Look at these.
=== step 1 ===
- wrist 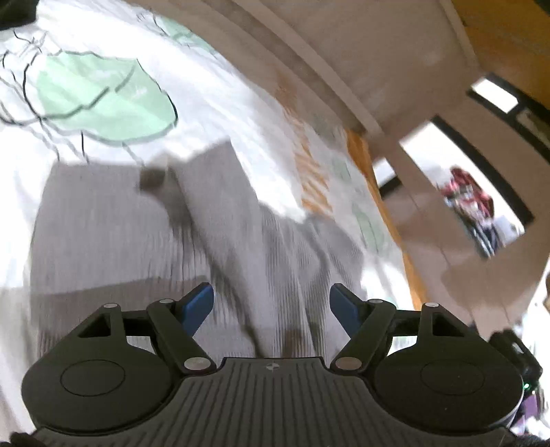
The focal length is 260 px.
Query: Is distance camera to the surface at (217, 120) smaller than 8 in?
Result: No
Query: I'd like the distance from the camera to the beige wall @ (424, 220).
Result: 33.8 in
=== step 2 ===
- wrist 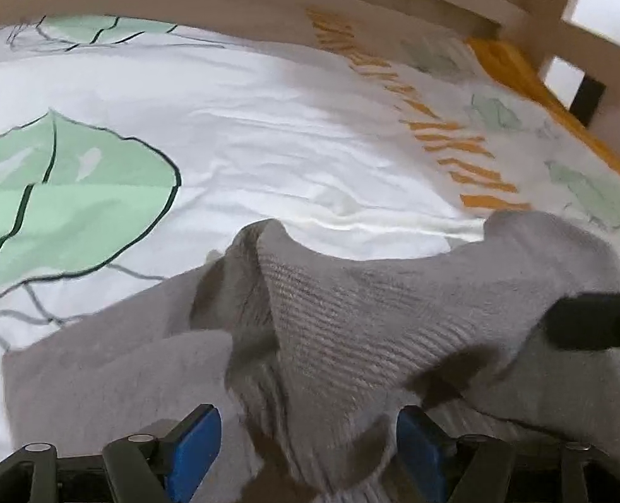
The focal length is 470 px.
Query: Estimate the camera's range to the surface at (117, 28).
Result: 22.7 in
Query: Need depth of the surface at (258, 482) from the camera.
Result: 5.6 in
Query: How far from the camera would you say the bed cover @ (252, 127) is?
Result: 17.0 in
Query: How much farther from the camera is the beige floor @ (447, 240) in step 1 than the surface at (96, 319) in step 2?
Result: 22.2 in
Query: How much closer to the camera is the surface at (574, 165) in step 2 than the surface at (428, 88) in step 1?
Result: 15.1 in
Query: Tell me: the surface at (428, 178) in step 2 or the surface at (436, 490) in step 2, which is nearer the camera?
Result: The surface at (436, 490) in step 2
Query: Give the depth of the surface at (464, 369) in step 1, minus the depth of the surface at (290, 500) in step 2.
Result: -3.6 in
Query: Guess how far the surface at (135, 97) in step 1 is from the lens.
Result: 10.9 in
